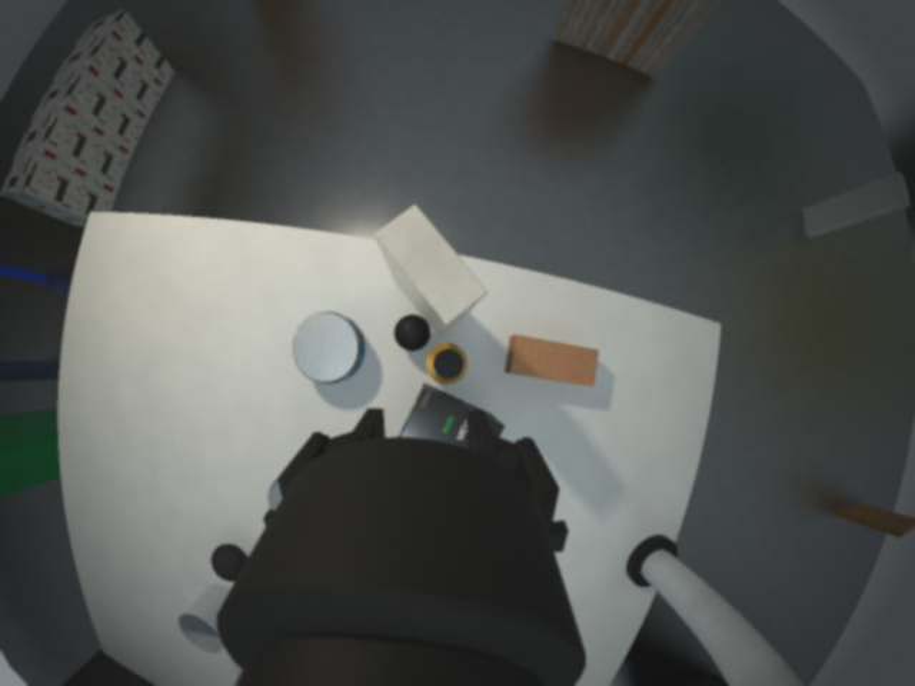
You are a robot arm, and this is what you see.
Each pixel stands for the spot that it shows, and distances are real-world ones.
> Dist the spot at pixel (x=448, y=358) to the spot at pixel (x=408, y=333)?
roughly 6.8 centimeters
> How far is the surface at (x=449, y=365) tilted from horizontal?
roughly 0°
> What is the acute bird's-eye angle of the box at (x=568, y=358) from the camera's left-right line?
roughly 10°
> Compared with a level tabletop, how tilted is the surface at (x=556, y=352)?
roughly 0°
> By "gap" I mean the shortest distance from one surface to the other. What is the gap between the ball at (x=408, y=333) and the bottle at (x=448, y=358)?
roughly 0.8 centimeters
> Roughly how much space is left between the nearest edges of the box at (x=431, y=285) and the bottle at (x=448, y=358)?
roughly 0.9 centimeters
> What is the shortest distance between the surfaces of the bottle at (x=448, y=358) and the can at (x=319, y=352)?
roughly 7.5 centimeters
